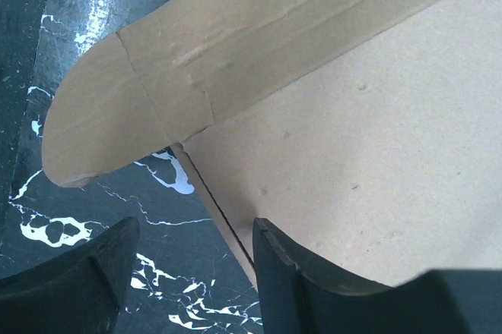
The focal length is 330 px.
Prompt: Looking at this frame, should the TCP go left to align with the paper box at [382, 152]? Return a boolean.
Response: false

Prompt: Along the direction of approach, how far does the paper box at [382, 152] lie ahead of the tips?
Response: 24 mm

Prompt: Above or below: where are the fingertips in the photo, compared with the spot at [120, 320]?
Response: above

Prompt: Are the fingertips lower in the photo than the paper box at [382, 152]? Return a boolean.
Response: true

